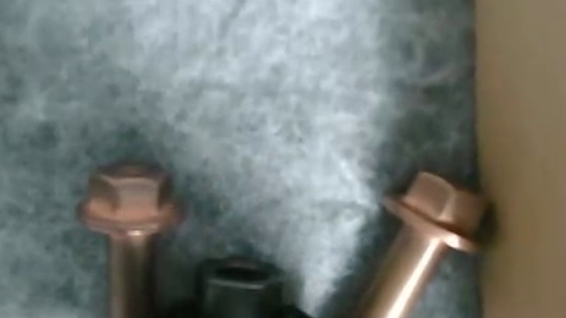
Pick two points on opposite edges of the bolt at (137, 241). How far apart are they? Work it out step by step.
Real size ≈ 3.0 cm
Edges: (116, 164), (155, 307)
Size in the image = sqrt((155 - 116)^2 + (307 - 164)^2) = 148 px
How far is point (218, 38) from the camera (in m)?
0.100
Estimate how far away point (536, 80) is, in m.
0.077
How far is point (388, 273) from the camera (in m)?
0.104
